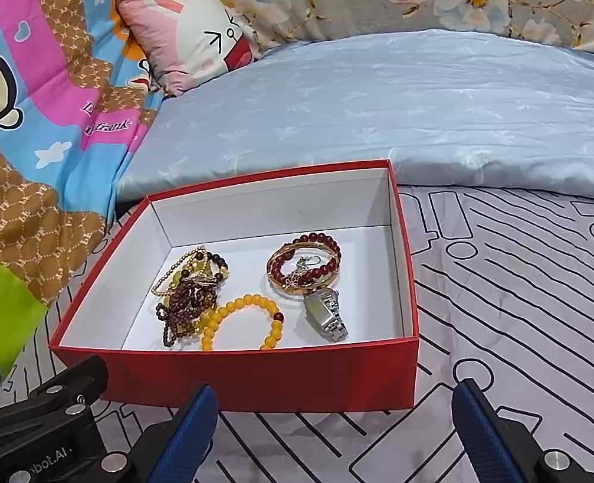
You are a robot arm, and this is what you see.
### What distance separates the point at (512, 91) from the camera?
50.9cm

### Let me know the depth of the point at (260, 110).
56.2cm

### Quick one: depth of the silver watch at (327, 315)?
23.4cm

